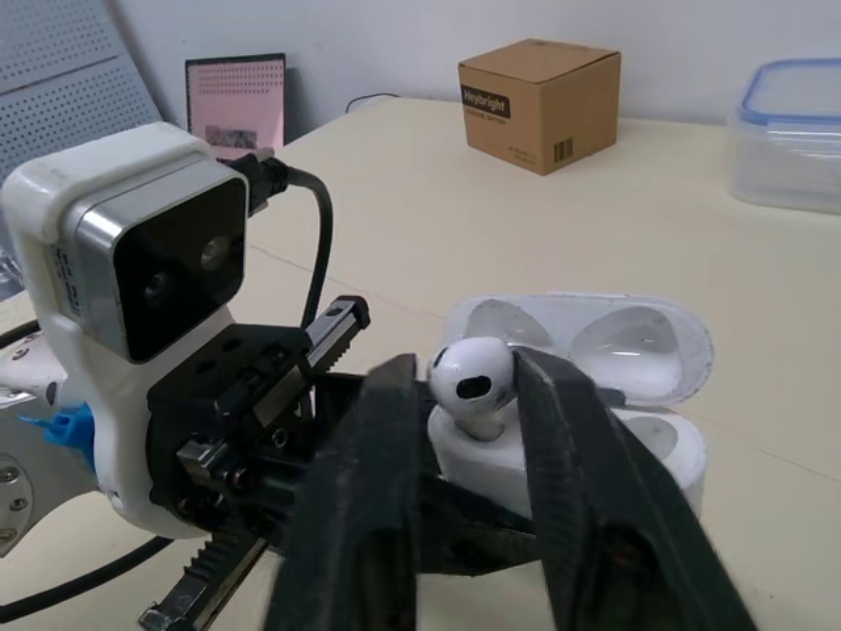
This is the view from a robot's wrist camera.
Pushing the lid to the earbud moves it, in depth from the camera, closer
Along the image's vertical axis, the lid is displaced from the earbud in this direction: up.
